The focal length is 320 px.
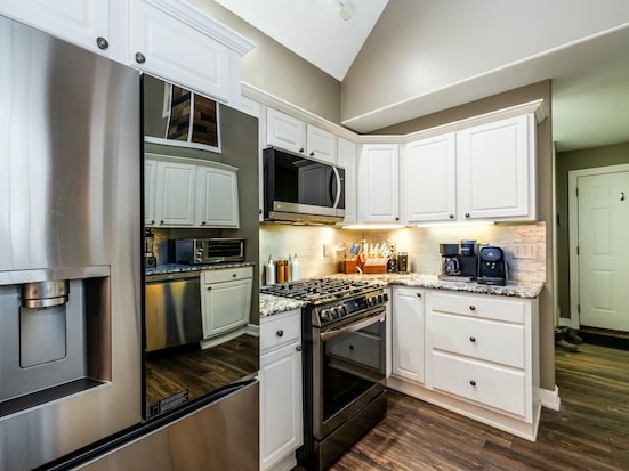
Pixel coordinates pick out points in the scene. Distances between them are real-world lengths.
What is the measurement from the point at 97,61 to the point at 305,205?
5.37 feet

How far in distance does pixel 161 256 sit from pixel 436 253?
2.79m

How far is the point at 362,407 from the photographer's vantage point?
2184mm

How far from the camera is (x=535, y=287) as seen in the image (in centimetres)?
242

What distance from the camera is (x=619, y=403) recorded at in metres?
2.69

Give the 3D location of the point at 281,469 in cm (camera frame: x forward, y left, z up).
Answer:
(181, 19, -132)

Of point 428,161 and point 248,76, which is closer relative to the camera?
point 248,76

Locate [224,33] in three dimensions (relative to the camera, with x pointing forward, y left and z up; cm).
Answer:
(140, 40, 89)

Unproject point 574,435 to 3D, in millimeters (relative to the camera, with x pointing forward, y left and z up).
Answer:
(2266, -1754, -1351)

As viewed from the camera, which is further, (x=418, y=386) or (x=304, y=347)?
(x=418, y=386)

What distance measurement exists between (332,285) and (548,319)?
5.81 feet

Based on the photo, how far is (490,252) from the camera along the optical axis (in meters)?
2.61

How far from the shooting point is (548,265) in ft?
8.69

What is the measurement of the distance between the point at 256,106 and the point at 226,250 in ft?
4.27

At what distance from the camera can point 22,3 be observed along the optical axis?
2.86 feet

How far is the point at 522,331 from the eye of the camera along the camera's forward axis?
2.21 m

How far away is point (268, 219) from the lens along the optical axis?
85.8 inches

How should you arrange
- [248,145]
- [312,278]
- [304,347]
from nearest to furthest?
[248,145] < [304,347] < [312,278]

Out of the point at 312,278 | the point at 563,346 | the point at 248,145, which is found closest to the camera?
the point at 248,145

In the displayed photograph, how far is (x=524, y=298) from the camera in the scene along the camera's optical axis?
7.19 feet

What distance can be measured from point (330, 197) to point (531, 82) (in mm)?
1839

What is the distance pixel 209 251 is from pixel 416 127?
2.79 meters

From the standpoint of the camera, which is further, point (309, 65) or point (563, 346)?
point (563, 346)
